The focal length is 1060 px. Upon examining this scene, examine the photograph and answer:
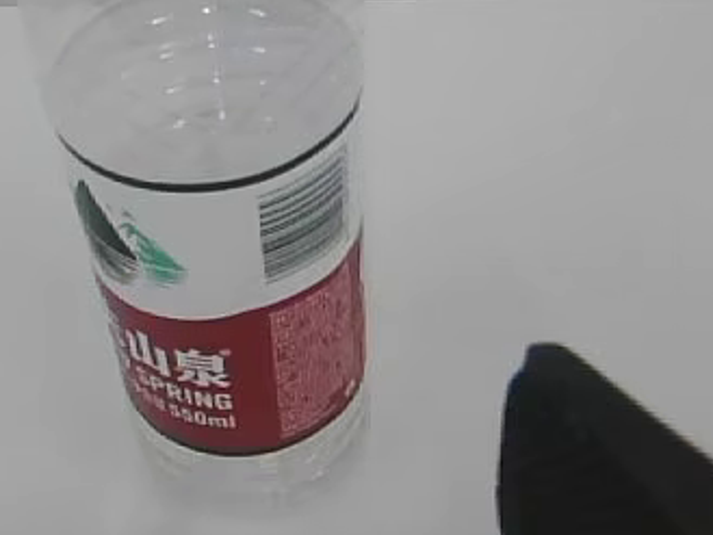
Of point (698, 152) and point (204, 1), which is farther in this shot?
point (698, 152)

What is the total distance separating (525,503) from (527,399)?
11mm

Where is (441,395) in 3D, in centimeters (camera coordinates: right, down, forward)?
(2.3, 3.6, 30.9)

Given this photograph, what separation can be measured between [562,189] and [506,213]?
22mm

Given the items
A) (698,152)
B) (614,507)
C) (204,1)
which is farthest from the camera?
(698,152)

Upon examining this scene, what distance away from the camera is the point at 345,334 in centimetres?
24.2

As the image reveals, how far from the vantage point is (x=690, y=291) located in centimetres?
33.4

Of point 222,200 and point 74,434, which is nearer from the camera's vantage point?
point 222,200

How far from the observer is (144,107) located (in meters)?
0.18

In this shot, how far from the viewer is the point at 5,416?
305 millimetres

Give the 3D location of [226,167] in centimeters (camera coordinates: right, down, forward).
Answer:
(-2.3, -1.8, 18.6)

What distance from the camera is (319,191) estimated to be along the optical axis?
0.20 metres

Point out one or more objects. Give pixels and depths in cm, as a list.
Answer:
- bottle (204, 120): 18.2 cm

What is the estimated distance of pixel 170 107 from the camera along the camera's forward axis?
181 millimetres

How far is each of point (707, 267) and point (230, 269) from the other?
18.7cm

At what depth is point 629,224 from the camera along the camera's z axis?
354 millimetres

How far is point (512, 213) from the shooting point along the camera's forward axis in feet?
1.17

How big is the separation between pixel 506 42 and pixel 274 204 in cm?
25.0
